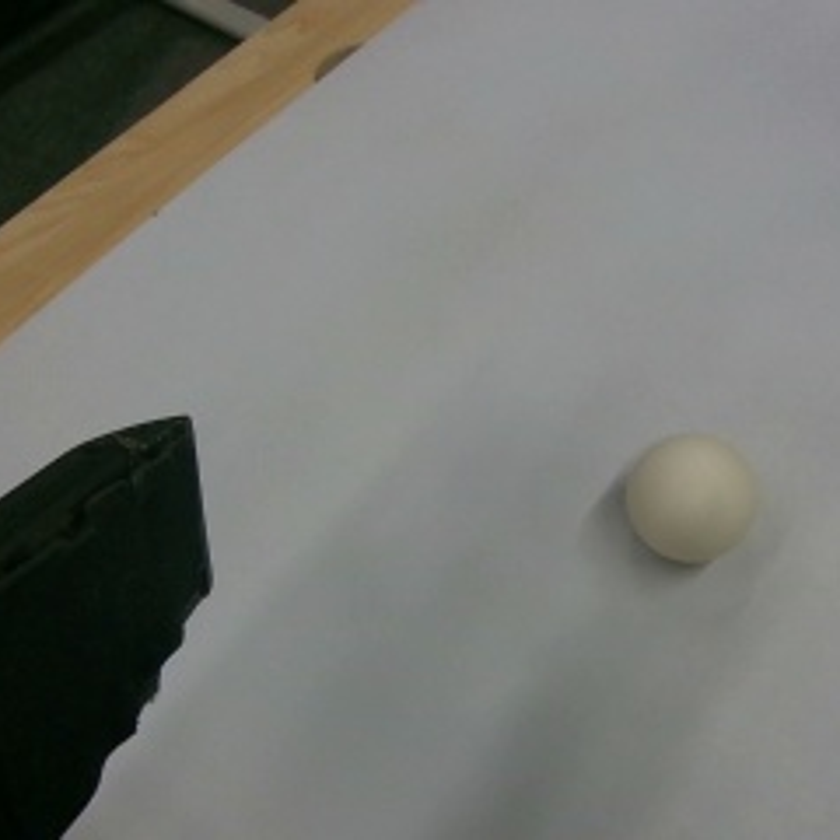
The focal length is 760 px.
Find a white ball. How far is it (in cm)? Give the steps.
Pixel: (691, 481)
Opposite edges: (628, 498), (754, 498)
Span in the image = 754 - 628 = 126 px
Physical span ≈ 3.7 cm
Distance from the camera = focal length · physical span / span in the image = 760 · 3.7 / 126 = 22.3 cm
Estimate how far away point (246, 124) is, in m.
0.407
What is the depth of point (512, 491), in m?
0.269
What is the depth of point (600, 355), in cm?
29.5
